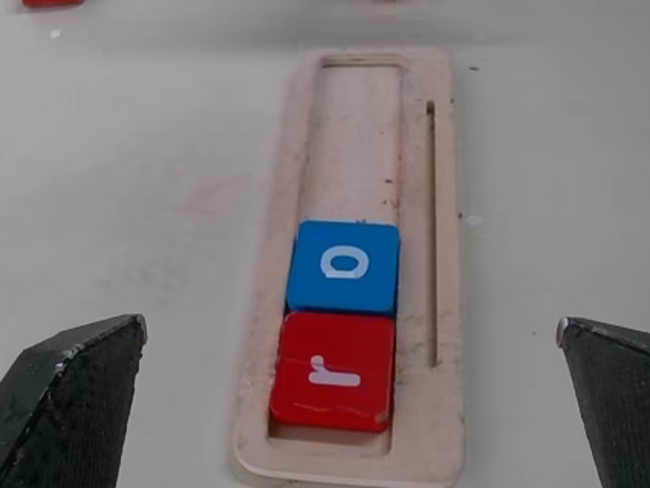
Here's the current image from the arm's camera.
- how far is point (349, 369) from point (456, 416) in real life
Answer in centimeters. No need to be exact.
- Somewhere around 3 centimeters.
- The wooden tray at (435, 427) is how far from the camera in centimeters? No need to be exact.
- Approximately 15 centimeters.
